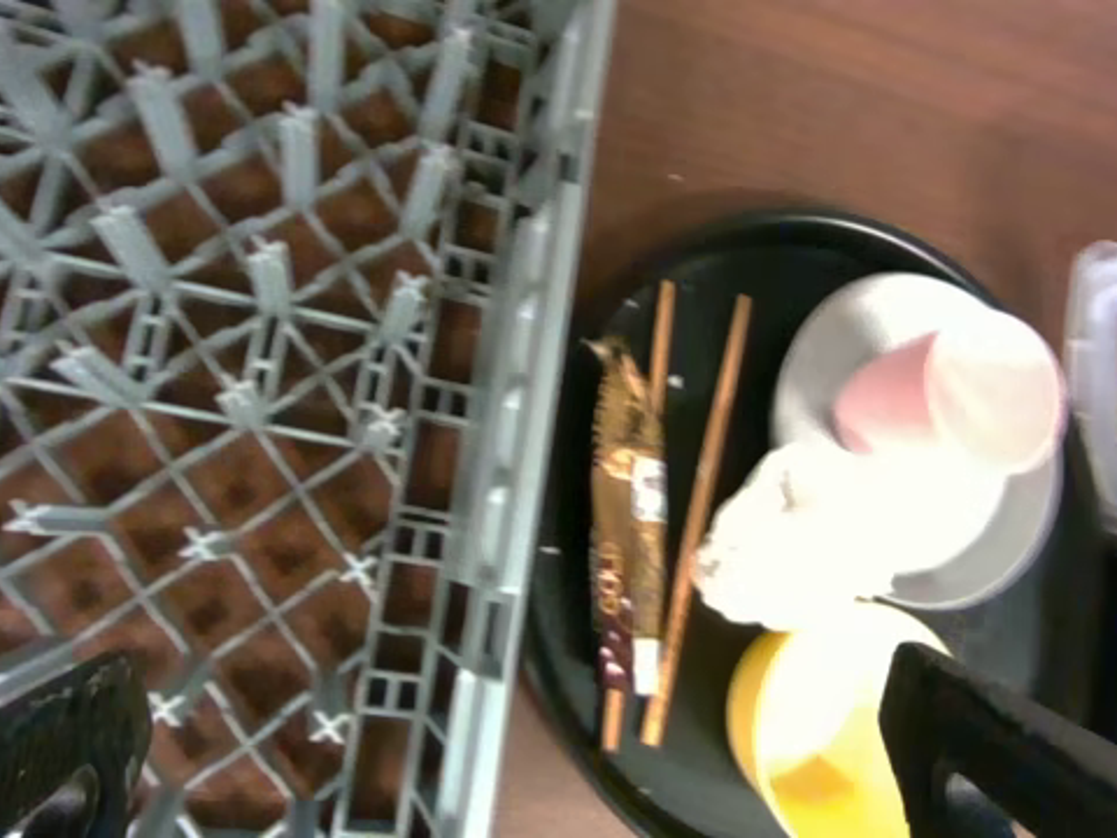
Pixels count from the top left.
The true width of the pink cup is 6 centimeters.
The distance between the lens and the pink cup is 35 centimeters.
